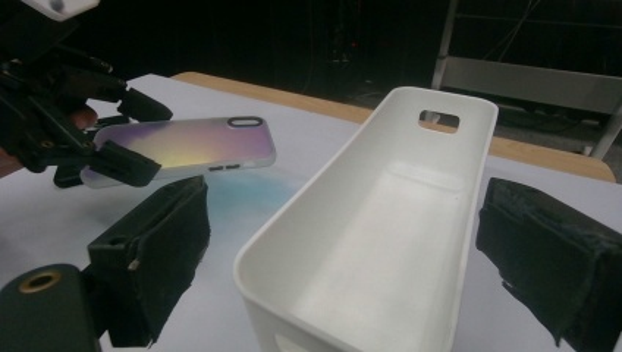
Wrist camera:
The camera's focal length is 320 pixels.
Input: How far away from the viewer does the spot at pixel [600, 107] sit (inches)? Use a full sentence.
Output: From the viewpoint of this photo, the spot at pixel [600, 107] is 53.6 inches away.
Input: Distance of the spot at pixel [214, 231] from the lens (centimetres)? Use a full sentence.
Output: The camera is separated from the spot at pixel [214, 231] by 29.9 centimetres.
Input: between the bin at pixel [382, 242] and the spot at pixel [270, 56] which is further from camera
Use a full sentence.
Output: Ranking the bin at pixel [382, 242] and the spot at pixel [270, 56] by depth, the farther comes out as the spot at pixel [270, 56].
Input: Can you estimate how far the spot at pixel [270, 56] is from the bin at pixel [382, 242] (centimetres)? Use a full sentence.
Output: From the bin at pixel [382, 242] to the spot at pixel [270, 56] it is 151.1 centimetres.
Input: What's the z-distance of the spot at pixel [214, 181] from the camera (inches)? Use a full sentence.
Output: The camera is separated from the spot at pixel [214, 181] by 14.3 inches.
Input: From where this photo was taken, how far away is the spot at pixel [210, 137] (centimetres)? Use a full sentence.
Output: The z-distance from the camera to the spot at pixel [210, 137] is 27.1 centimetres.
